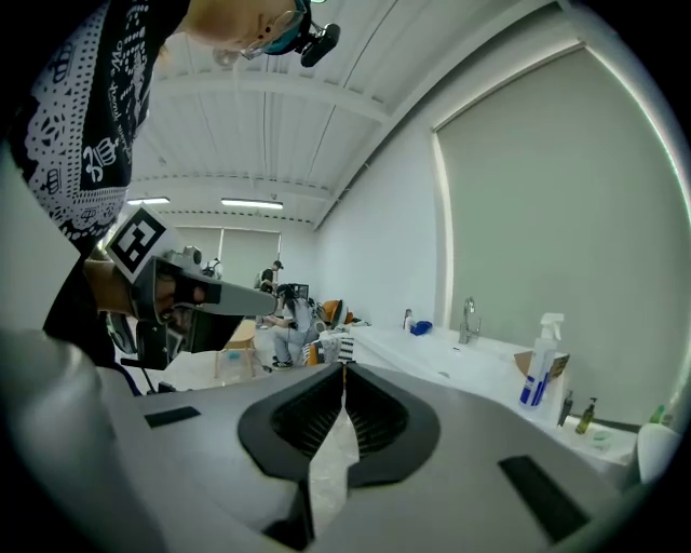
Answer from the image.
Query: Along the viewing direction, how far away is the spot at pixel x=349, y=174?
Result: 2.31m, roughly.
Query: Under 0.4m from the camera, the spot at pixel x=427, y=296? (Y/N)
Result: N
Query: Depth reading at the spot at pixel x=261, y=353?
Result: Estimated at 2.08m.
Query: What depth does the camera see the spot at pixel x=431, y=162 at?
Result: Close to 1.06m.
Query: Which has more distance from the camera: the spot at pixel x=361, y=295 or the spot at pixel x=336, y=204?
Result: That's the spot at pixel x=336, y=204.
Query: How far does the camera sit from the spot at pixel x=236, y=344?
Result: I'd estimate 1.43m.
